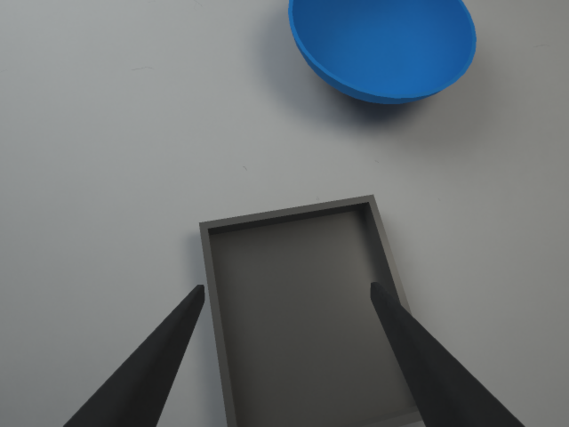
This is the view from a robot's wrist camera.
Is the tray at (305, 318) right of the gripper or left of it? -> Right
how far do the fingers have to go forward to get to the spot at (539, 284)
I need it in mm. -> 100 mm
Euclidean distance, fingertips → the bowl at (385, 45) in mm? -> 249 mm
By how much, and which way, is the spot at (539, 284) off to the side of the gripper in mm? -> 168 mm to the right
